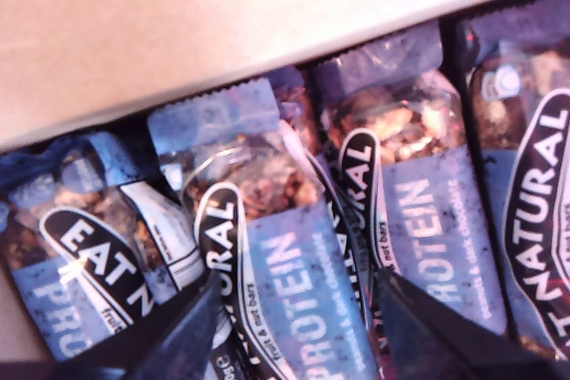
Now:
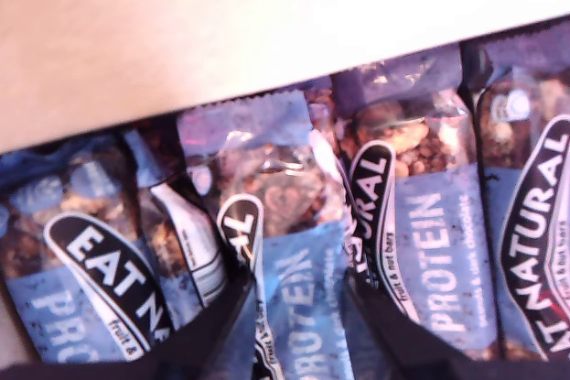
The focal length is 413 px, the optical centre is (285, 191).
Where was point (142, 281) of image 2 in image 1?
moved
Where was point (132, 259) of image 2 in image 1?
moved
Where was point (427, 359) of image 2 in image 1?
on the gripper
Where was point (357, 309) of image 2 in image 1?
on the gripper
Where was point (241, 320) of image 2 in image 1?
on the gripper
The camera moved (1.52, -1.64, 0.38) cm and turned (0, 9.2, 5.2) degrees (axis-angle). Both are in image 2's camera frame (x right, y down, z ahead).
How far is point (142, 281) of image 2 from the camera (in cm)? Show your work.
Match in image 1: it moved, so can't triangulate
Estimated depth ≈ 11.0 cm
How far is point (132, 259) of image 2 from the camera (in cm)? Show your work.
Match in image 1: it moved, so can't triangulate
Estimated depth ≈ 10.8 cm
